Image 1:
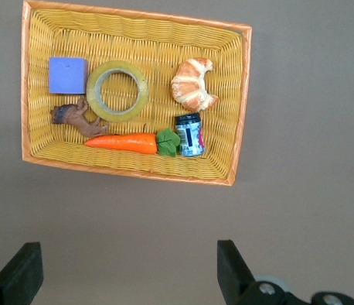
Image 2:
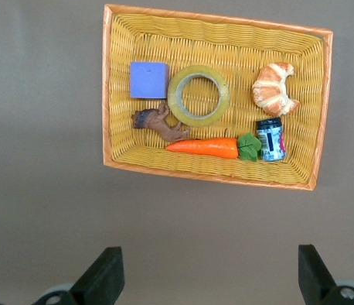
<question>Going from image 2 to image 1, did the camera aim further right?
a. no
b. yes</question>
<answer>b</answer>
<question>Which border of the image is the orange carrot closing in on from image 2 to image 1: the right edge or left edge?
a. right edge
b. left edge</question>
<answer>b</answer>
